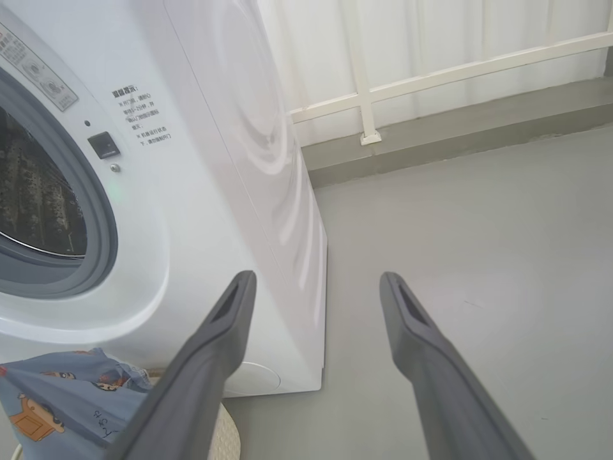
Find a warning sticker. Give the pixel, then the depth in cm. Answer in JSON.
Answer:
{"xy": [29, 64], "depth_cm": 26.2}

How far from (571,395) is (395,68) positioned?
1.05 metres

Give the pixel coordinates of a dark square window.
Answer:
(103, 145)

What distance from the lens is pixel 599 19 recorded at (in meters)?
0.96

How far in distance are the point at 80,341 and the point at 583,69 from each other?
1653 mm

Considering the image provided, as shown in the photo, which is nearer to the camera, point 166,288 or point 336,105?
point 166,288

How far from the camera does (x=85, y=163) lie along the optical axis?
12.17 inches

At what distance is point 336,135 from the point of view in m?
1.26

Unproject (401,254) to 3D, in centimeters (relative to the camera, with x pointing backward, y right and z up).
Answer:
(-74.9, 22.5, -5.9)

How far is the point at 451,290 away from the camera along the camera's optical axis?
621 mm

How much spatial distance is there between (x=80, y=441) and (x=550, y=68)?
5.195 ft

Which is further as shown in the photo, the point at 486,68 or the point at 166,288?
the point at 486,68

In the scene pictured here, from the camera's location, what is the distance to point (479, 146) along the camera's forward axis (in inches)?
40.64

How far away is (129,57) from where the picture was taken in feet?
0.78

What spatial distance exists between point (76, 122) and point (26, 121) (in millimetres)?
46

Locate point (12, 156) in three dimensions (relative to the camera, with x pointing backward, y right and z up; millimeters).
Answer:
(-613, -581, 146)

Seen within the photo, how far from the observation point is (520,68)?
1.12 meters

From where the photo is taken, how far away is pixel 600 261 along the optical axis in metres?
0.57
